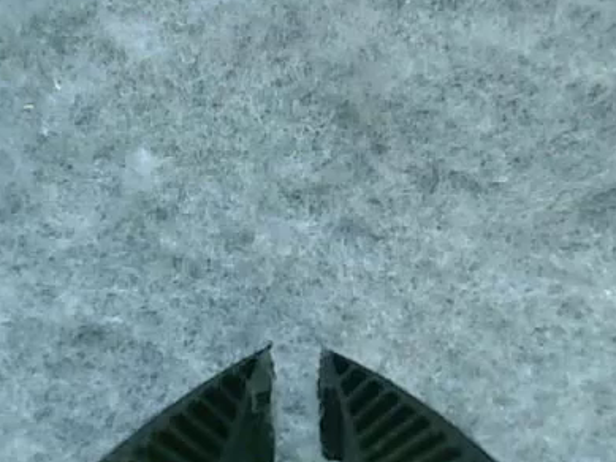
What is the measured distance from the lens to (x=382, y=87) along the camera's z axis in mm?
138

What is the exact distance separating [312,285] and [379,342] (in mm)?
16

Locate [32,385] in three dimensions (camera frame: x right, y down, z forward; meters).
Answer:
(-0.053, 0.030, 0.138)

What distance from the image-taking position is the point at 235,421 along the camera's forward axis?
10.6 cm

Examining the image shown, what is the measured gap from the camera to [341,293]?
0.134 meters

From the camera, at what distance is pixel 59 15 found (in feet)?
0.482

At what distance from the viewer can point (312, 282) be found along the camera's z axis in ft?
0.442

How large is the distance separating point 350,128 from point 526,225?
1.48 inches

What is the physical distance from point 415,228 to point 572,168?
0.101ft

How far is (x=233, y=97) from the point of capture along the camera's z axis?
14.1 centimetres

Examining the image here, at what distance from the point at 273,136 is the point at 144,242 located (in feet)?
0.106

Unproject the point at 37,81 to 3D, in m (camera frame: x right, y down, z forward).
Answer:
(-0.054, -0.030, 0.146)

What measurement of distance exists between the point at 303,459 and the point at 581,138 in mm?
79

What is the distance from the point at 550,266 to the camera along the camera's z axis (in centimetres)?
13.1

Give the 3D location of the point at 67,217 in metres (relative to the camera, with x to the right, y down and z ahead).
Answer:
(-0.047, -0.003, 0.141)

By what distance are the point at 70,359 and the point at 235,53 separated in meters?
0.067

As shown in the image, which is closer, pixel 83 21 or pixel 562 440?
pixel 562 440

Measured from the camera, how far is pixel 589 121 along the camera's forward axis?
132 mm

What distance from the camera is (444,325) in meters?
0.131
